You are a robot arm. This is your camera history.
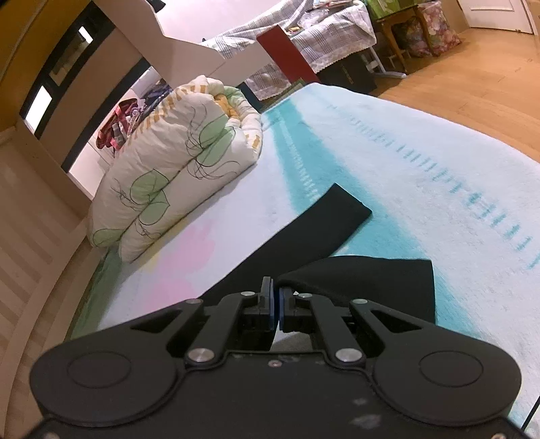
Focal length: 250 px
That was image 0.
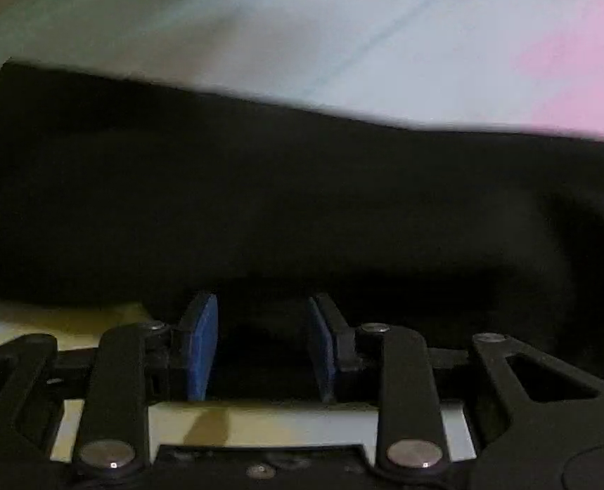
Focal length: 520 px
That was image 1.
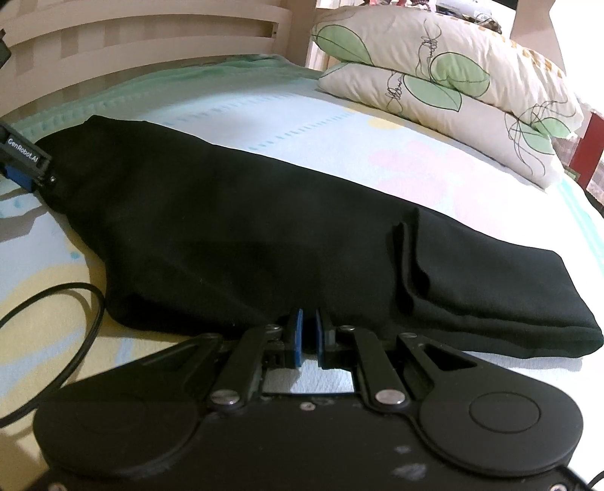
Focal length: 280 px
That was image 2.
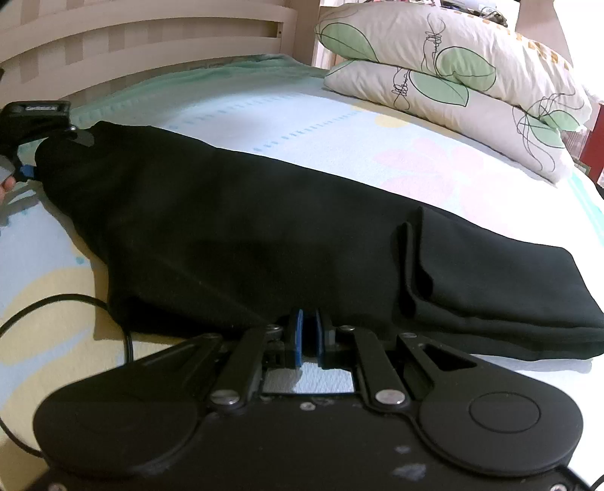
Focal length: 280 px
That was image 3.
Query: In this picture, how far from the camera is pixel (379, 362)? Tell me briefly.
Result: Close to 7.0 cm.
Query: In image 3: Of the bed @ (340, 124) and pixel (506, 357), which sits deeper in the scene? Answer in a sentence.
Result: The bed @ (340, 124) is the more distant one.
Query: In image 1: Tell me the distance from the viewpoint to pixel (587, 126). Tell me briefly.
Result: Looks like 28.4 cm.
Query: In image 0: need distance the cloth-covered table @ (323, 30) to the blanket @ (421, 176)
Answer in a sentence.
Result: I'd say 129.1 cm.
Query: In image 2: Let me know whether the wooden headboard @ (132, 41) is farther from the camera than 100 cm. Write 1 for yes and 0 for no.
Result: 0
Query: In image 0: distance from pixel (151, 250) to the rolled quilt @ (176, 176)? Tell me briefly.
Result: About 25.9 cm apart.
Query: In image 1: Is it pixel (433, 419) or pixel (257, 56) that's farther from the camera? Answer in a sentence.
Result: Pixel (257, 56) is further away.
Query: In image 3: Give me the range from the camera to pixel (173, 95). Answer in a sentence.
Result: Pixel (173, 95) sits about 50.7 cm away.
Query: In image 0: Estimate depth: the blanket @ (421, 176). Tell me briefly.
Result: 26.3 cm from the camera.
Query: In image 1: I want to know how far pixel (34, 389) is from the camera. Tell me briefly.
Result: 7.1 cm, roughly.
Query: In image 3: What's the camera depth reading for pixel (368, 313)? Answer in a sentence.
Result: The depth is 15.9 cm.
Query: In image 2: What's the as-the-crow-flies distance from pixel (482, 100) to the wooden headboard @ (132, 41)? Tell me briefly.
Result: ~85.5 cm
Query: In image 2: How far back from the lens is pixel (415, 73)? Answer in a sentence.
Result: It's roughly 49.6 cm from the lens.
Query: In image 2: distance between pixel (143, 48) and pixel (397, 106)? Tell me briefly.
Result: Looks like 65.2 cm.
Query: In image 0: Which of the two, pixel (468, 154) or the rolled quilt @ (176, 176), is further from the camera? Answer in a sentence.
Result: I'd go with the rolled quilt @ (176, 176).
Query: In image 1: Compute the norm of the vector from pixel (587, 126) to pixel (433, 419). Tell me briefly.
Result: Around 28.5 cm.
